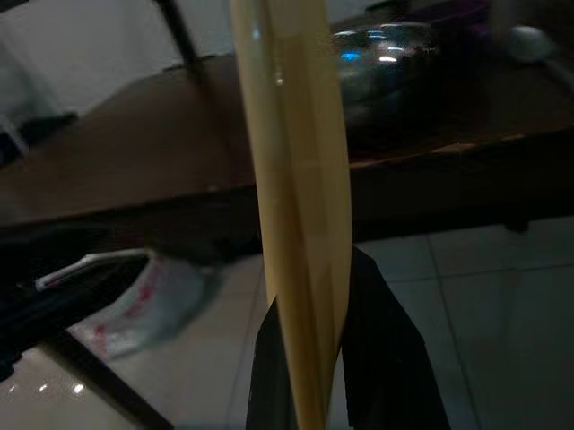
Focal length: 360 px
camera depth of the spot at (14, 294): 8 inches
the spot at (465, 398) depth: 30 inches
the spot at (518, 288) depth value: 35 inches
